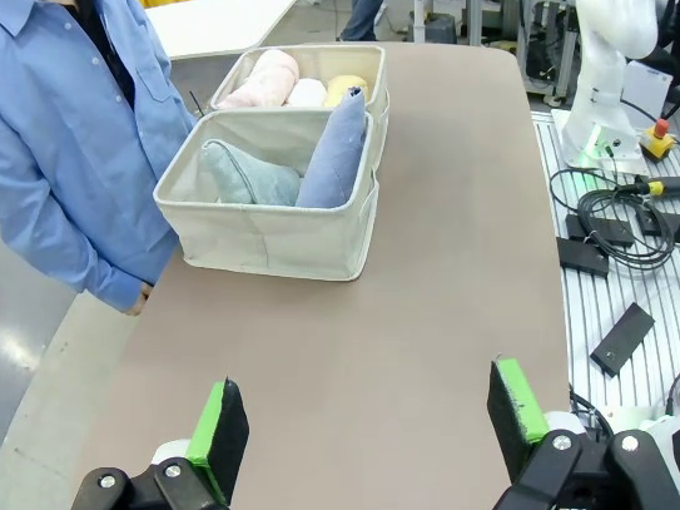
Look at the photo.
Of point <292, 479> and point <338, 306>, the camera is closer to point <292, 479>.
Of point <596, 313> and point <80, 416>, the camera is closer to point <596, 313>.
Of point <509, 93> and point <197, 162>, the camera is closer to point <197, 162>.
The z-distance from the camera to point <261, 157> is 759 mm.
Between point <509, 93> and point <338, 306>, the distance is 645 mm.
